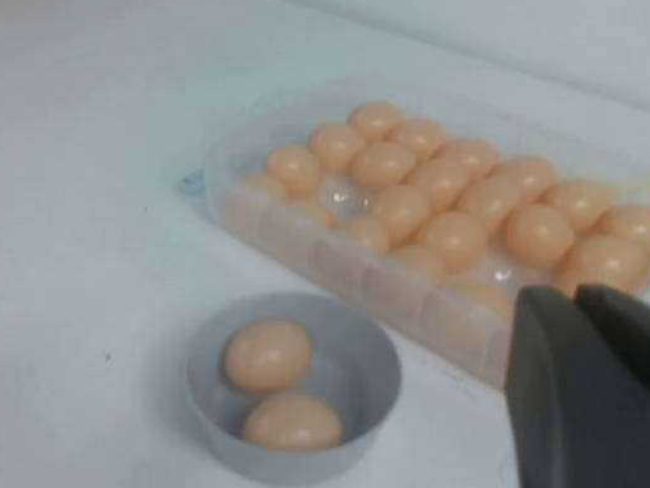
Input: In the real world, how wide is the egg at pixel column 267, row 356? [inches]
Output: 2.0
